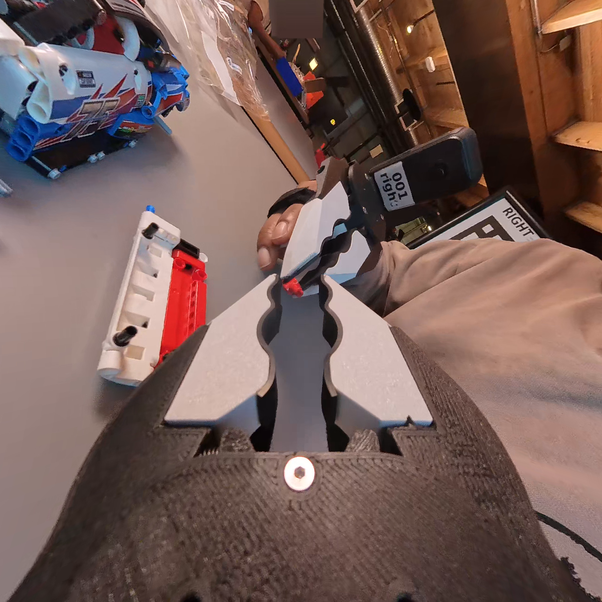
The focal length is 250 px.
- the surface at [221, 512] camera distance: 0.04 m
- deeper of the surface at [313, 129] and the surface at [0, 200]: The surface at [313, 129]
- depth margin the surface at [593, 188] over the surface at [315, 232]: 3.24 m
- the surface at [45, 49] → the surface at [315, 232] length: 0.14 m
